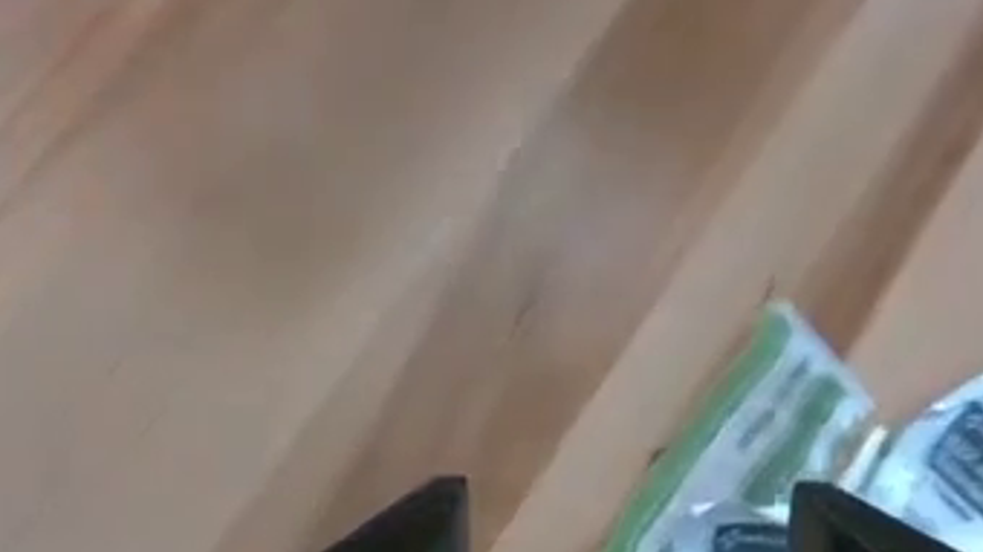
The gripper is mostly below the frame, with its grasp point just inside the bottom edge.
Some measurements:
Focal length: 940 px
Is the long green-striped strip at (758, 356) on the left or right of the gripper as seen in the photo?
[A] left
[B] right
[B] right

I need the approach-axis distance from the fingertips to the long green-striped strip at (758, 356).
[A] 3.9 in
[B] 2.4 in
[A] 3.9 in

